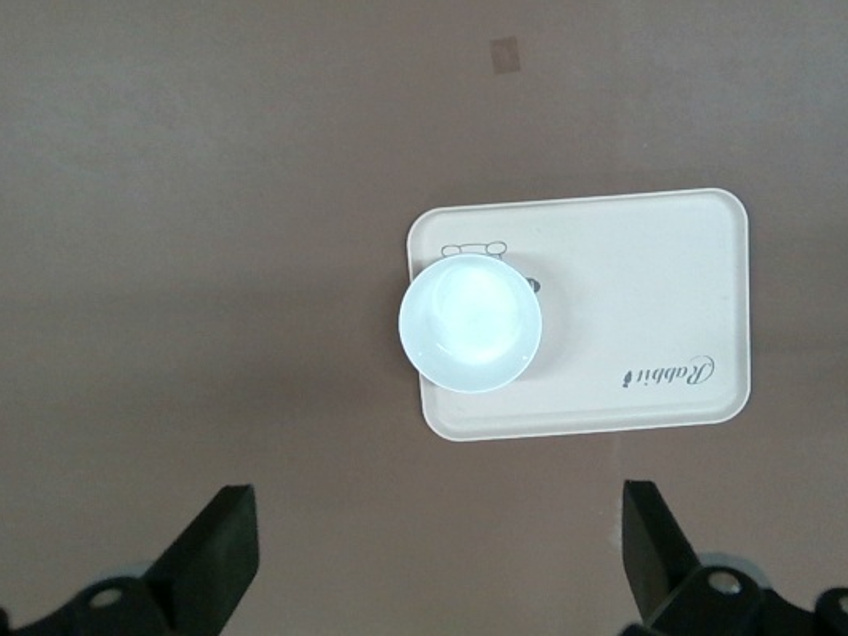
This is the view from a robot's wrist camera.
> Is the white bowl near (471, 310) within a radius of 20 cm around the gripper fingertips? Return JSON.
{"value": false}
